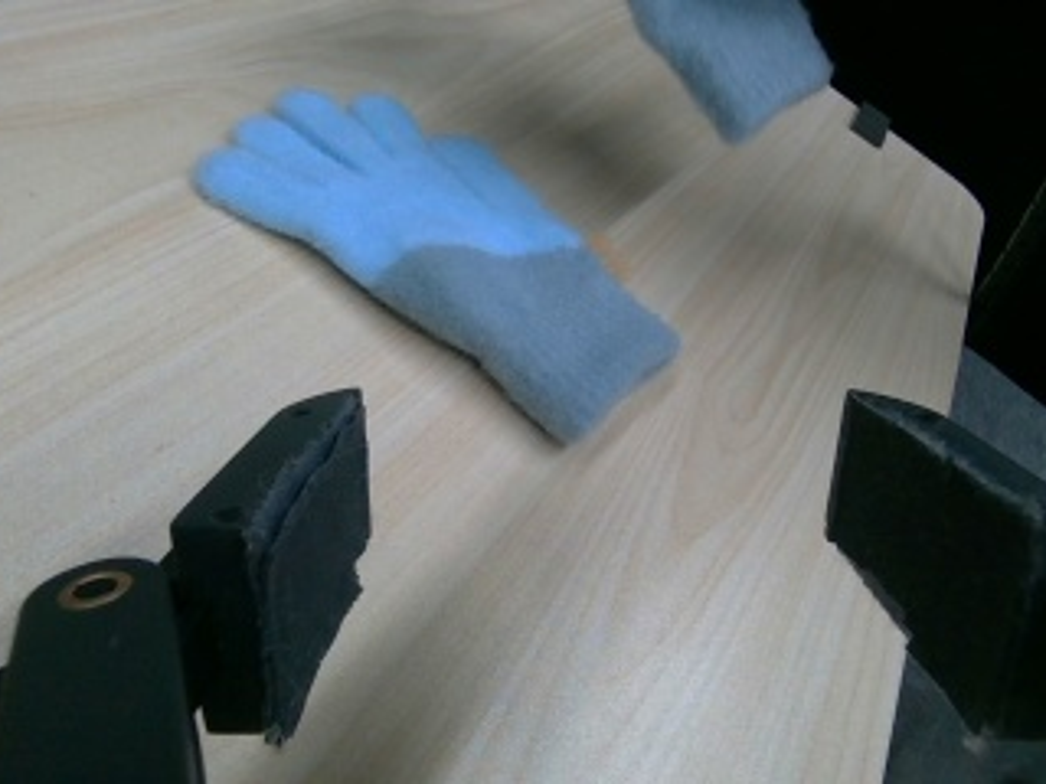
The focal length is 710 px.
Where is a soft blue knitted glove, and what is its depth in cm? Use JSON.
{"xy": [406, 204], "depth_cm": 19.7}
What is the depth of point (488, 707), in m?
0.138
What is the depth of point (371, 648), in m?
0.136
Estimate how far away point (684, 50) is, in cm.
19.8
